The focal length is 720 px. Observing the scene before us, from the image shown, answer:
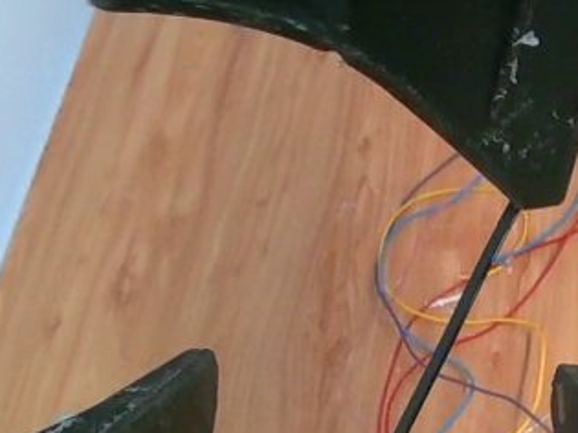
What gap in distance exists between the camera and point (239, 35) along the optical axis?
0.62 m

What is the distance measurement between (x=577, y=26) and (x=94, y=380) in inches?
18.08

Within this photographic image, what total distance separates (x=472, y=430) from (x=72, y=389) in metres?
0.30

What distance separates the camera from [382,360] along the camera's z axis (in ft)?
1.34

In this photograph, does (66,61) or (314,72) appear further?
(66,61)

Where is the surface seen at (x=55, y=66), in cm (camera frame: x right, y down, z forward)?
(-22.3, -14.3, 74.5)

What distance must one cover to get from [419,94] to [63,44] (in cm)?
67.1

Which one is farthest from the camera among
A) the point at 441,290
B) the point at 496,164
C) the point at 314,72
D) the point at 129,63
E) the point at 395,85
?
the point at 129,63

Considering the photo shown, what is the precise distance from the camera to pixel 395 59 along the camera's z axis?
0.14m

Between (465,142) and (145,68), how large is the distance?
546 mm

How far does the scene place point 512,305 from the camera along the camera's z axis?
0.38 m

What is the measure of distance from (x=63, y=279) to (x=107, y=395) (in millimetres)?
122

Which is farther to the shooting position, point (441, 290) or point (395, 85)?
point (441, 290)

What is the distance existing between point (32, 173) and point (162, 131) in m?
0.17

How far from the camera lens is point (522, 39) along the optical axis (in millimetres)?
139

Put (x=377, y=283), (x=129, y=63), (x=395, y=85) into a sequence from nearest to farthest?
1. (x=395, y=85)
2. (x=377, y=283)
3. (x=129, y=63)

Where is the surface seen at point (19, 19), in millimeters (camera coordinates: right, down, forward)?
(-246, -180, 715)

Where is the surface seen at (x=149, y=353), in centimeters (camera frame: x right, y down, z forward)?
(-9.6, 9.6, 50.9)

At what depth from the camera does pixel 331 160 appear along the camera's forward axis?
1.650 feet

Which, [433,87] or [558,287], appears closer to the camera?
[433,87]

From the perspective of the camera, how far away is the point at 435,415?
0.38m

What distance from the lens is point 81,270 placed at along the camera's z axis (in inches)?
23.18

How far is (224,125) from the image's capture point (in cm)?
57.8
